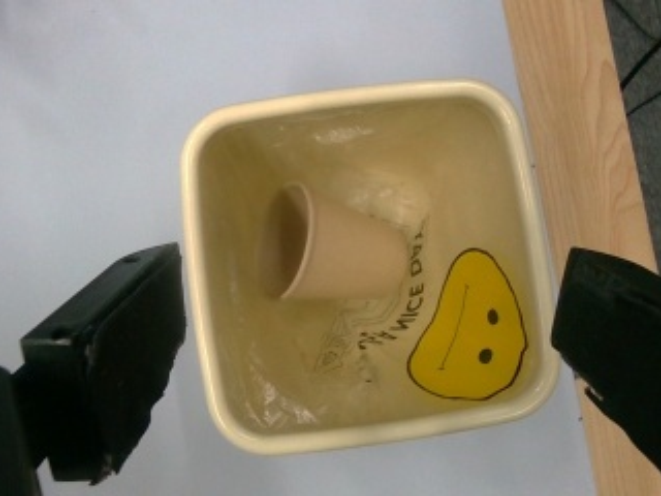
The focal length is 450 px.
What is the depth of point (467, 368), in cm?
23.4
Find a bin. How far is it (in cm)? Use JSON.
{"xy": [195, 197], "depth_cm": 19.9}
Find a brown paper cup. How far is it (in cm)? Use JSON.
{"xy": [331, 257], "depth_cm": 26.4}
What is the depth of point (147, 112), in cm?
34.9
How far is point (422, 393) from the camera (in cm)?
21.8
